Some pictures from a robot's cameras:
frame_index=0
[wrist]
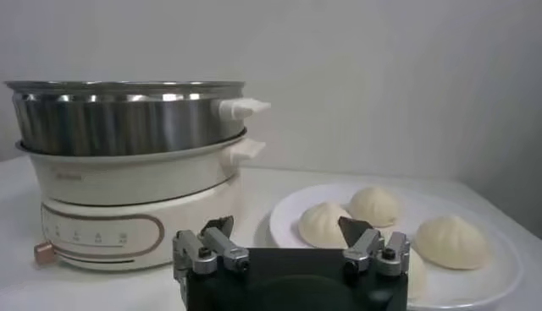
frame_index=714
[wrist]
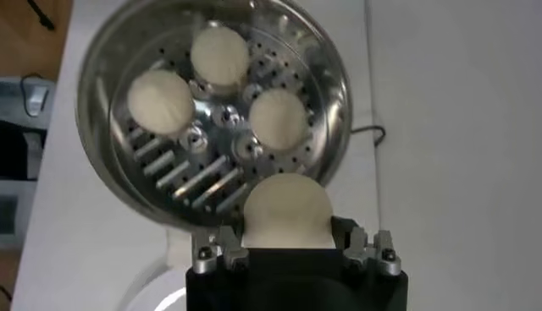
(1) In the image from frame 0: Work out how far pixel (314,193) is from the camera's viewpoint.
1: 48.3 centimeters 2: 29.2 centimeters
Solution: 1
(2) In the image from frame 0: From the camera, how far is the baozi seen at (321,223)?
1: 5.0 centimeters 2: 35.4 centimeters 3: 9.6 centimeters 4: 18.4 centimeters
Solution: 2
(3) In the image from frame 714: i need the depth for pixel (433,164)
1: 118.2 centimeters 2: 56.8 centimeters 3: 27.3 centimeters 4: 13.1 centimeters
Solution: 2
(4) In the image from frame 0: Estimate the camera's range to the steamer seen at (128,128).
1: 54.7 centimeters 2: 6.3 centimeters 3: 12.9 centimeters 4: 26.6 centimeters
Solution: 4
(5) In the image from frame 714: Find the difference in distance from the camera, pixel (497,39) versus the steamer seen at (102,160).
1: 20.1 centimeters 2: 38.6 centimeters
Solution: 2
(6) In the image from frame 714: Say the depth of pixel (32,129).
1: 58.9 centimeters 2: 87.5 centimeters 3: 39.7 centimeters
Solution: 2
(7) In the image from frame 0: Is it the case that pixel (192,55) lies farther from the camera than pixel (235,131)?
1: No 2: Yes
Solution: 2
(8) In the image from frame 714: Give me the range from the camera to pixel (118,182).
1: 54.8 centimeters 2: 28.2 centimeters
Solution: 2
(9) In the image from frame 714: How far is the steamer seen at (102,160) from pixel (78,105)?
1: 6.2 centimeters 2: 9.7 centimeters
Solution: 1
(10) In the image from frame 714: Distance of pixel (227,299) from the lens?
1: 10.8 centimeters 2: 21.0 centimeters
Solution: 1
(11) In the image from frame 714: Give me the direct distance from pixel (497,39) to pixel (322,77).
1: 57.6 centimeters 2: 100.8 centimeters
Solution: 1
